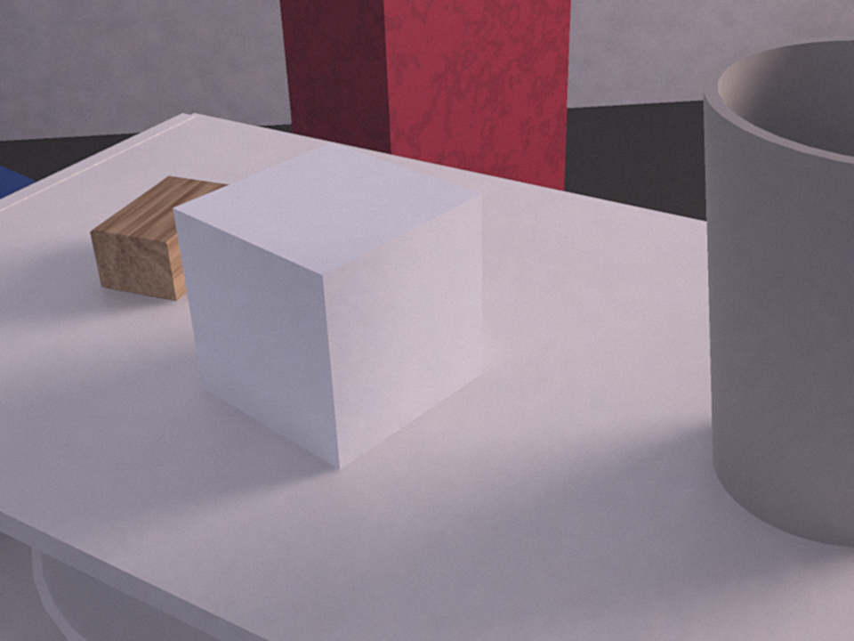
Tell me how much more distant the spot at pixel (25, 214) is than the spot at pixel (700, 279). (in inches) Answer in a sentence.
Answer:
Measured from the camera, the spot at pixel (25, 214) sits behind the spot at pixel (700, 279) by 2.2 inches.
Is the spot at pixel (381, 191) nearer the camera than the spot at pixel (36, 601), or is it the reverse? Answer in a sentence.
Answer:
In the depth comparison of the spot at pixel (381, 191) and the spot at pixel (36, 601), the closer one is the spot at pixel (381, 191).
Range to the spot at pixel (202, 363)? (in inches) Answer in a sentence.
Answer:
Relative to the camera, the spot at pixel (202, 363) sits at a depth of 11.8 inches.
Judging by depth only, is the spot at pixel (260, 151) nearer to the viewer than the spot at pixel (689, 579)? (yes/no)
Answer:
no
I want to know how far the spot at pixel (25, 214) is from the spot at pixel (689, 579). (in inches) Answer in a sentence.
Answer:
A straight line from the spot at pixel (25, 214) to the spot at pixel (689, 579) would be 11.2 inches long.
